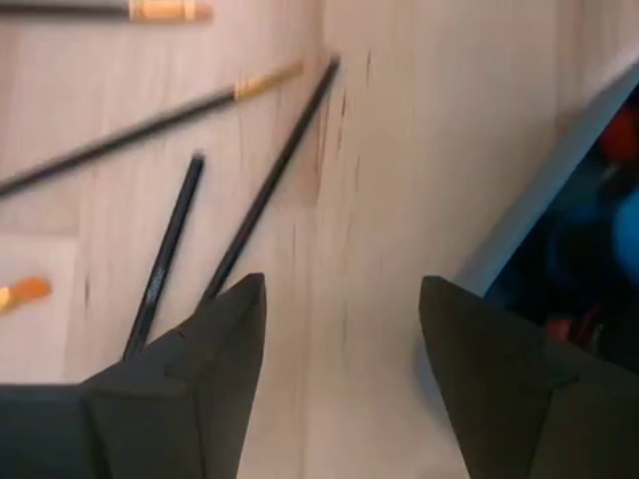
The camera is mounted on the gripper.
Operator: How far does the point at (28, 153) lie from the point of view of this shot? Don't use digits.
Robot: seventeen centimetres
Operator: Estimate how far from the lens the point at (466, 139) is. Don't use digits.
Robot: twenty centimetres
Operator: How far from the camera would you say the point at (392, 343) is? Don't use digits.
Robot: eighteen centimetres
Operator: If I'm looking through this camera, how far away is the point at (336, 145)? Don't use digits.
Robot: nineteen centimetres
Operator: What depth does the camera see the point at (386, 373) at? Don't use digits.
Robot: eighteen centimetres
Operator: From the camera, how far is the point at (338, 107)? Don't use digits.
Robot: nineteen centimetres
